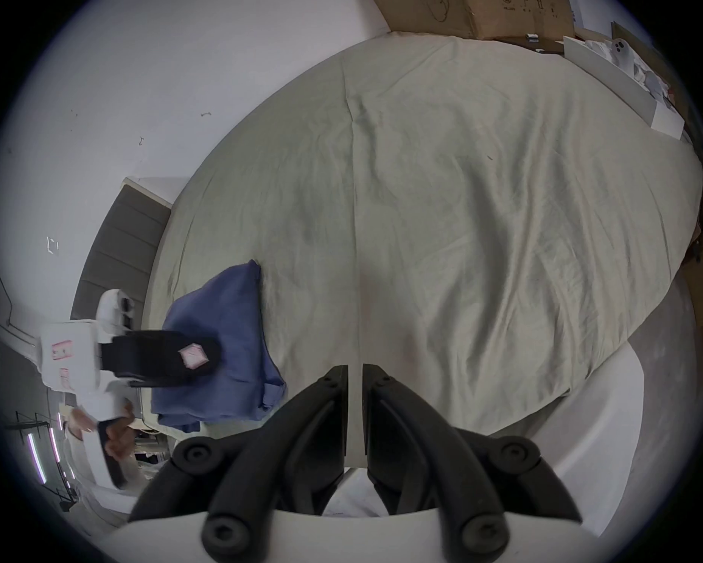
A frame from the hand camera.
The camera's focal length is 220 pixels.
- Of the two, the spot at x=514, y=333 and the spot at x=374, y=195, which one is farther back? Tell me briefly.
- the spot at x=374, y=195
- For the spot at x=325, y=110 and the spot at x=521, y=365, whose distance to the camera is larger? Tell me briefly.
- The spot at x=325, y=110.
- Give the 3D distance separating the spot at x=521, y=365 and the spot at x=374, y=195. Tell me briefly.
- Around 7 in, point to point.
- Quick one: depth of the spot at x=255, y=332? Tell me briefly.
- Roughly 8 in from the viewpoint.
